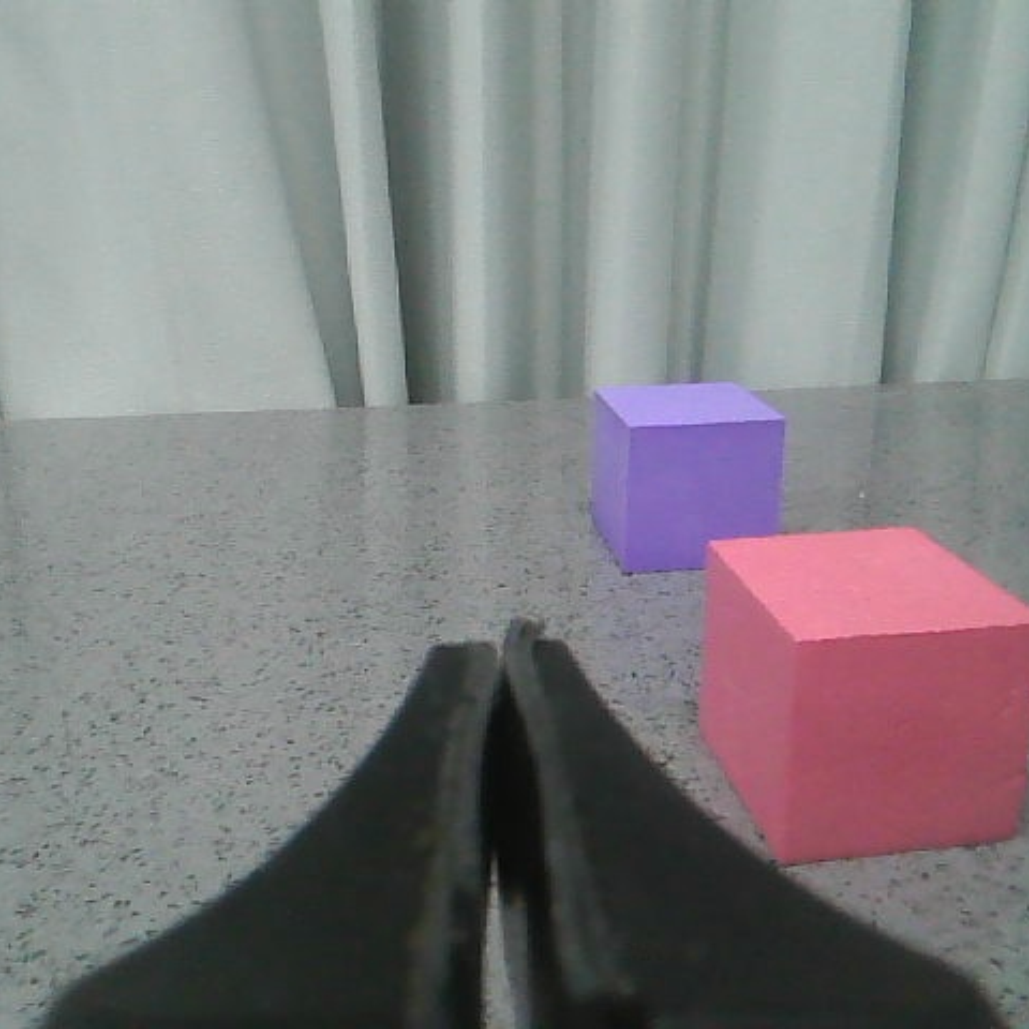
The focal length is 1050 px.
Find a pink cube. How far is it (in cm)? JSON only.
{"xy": [871, 674], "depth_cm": 23.5}
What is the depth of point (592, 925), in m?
0.065
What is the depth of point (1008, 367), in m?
0.694
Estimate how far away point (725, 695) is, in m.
0.279
